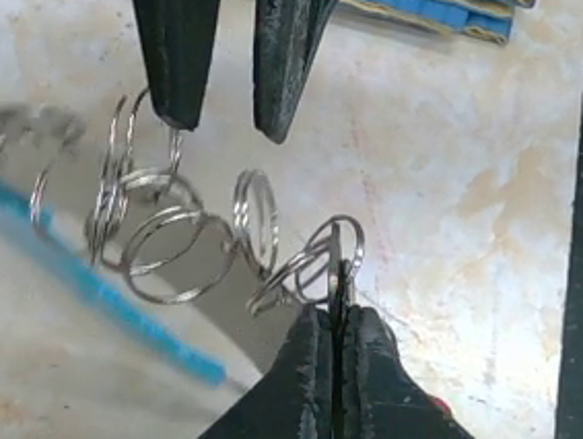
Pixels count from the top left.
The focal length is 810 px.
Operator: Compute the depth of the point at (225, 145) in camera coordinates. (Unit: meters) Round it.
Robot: It's about 0.35 m away.
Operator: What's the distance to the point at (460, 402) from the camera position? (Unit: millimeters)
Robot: It's roughly 314 mm from the lens.
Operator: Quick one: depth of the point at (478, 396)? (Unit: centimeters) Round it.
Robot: I'd estimate 32 cm.
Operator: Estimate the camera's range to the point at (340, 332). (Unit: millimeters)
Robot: Maybe 129 mm.
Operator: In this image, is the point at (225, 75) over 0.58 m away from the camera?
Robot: nope
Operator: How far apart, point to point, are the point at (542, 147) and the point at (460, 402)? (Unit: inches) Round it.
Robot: Looks like 5 in.
